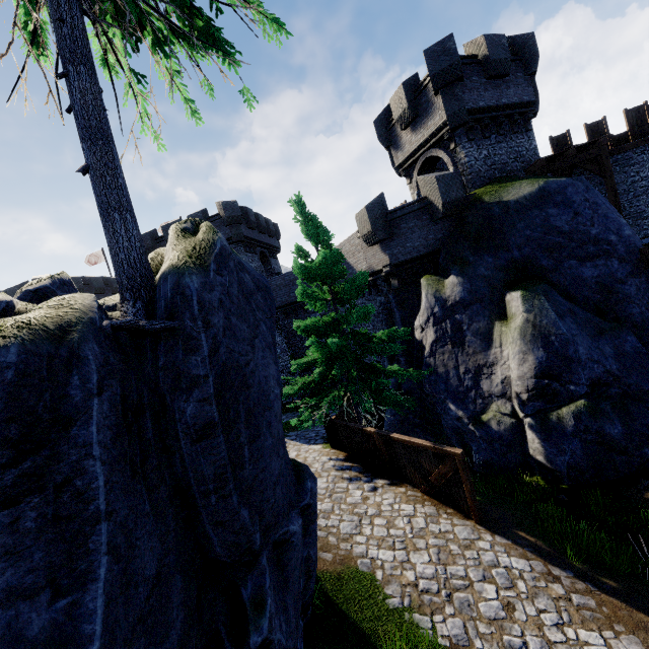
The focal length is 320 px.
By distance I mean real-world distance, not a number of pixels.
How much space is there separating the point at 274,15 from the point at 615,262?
46.1 ft

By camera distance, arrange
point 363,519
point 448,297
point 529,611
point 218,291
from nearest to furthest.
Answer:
point 218,291
point 529,611
point 363,519
point 448,297

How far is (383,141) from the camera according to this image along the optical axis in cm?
2006

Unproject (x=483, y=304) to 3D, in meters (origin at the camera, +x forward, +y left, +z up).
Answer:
(13.03, -6.37, 0.79)

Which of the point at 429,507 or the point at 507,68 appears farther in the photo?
the point at 507,68

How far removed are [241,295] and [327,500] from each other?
8.48 meters

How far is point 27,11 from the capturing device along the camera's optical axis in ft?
14.9

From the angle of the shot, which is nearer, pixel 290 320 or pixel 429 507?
pixel 429 507

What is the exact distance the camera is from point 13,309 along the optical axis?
2.80 m

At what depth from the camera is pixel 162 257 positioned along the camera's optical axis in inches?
139

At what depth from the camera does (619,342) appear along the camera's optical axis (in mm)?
10930

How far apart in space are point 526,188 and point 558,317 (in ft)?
21.1

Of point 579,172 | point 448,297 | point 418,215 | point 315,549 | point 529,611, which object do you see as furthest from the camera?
point 579,172

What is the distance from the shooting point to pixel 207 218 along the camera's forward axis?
26.5 meters

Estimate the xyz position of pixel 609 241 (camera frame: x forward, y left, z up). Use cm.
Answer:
(1253, -1102, 319)

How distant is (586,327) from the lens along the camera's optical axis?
11.1 m

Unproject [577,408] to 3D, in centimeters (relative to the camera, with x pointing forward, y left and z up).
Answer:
(1016, -792, -262)

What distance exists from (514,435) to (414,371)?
166 inches

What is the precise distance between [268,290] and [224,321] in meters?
1.62

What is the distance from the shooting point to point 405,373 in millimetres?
12977

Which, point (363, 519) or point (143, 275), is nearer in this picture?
point (143, 275)

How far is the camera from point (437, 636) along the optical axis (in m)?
5.94

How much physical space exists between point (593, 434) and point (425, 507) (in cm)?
583
